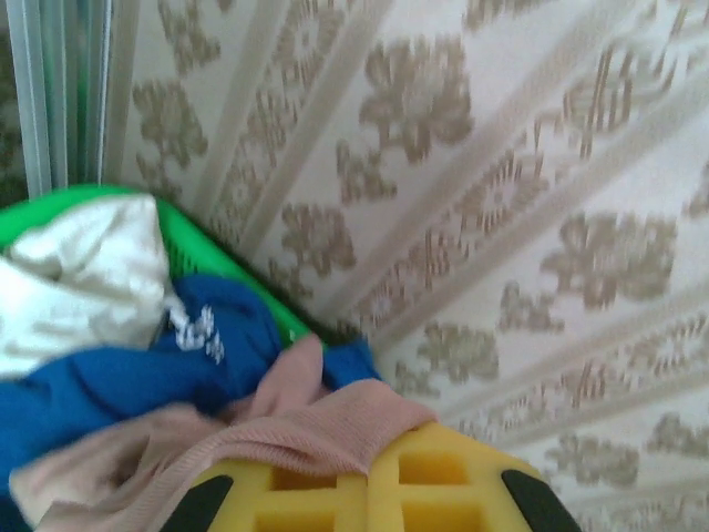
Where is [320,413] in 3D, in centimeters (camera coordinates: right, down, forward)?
(-0.7, 2.8, 8.1)

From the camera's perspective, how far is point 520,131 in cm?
22.2

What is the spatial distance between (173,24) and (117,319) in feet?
0.675

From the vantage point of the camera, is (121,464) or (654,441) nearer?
(121,464)

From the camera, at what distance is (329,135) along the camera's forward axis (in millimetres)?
272

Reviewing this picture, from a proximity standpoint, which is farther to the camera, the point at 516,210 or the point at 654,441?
the point at 654,441

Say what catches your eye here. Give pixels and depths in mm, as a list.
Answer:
- blue t-shirt (100, 382): 274 mm

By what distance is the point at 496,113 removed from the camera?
0.222 metres

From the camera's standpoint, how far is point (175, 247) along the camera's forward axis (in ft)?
1.166

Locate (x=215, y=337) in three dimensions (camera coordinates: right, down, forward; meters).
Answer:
(-0.099, 0.049, 0.298)

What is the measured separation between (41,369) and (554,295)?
1.089 feet

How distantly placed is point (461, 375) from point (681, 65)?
9.78 inches

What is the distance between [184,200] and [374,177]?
7.26 inches

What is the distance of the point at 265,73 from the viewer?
0.265 meters

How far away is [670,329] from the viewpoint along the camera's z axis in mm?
250

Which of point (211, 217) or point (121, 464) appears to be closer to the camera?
point (121, 464)

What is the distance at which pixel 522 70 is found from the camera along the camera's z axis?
205 mm

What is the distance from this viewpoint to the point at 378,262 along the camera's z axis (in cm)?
31.7
